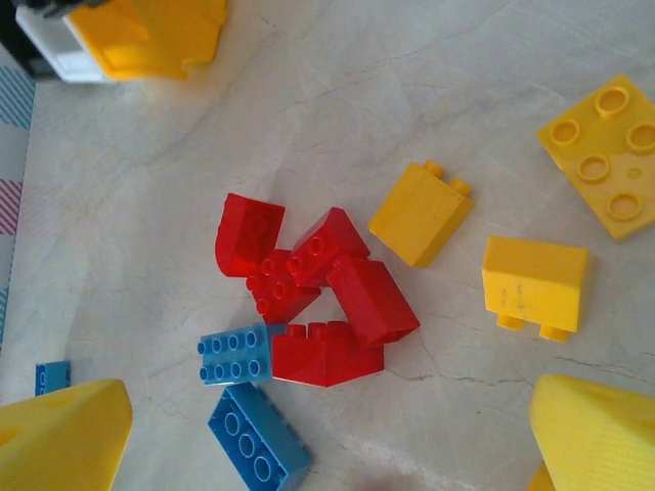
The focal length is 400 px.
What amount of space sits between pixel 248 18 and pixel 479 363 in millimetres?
278

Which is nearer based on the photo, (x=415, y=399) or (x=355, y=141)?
(x=415, y=399)

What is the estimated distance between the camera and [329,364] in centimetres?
17.1

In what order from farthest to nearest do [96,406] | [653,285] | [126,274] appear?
[126,274] > [653,285] > [96,406]

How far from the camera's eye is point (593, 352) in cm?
14.8

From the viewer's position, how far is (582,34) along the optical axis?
15.9 centimetres

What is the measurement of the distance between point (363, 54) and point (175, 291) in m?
0.224

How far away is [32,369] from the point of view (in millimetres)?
510

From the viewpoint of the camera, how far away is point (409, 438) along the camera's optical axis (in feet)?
0.624

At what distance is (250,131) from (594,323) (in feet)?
0.752

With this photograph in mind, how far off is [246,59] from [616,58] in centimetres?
22.7

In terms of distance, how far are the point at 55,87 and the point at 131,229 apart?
0.323m

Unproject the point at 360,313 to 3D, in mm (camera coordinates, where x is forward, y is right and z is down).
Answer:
(176, 17, 29)

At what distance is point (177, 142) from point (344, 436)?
0.264 metres

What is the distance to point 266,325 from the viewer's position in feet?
0.757

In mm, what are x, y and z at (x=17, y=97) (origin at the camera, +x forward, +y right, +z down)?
(639, -489, -240)

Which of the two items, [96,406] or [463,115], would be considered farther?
[463,115]

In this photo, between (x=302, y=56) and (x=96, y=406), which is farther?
(x=302, y=56)

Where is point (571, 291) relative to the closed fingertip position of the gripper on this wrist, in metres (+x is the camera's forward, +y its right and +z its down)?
(0.036, 0.079, -0.021)

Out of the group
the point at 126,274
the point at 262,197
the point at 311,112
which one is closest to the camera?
the point at 311,112

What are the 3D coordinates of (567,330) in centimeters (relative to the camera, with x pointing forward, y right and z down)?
(14.0, 8.6, 2.9)

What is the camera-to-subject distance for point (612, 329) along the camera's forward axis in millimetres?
146

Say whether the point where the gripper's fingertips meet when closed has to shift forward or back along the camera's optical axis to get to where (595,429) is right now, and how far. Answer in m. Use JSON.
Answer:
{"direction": "back", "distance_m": 0.020}

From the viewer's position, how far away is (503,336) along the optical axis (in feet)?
0.553

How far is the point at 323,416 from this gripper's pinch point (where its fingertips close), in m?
0.142

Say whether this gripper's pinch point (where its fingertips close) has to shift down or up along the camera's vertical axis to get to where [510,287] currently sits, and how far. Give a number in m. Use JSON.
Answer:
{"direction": "up", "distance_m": 0.020}

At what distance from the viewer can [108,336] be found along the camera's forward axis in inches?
15.24
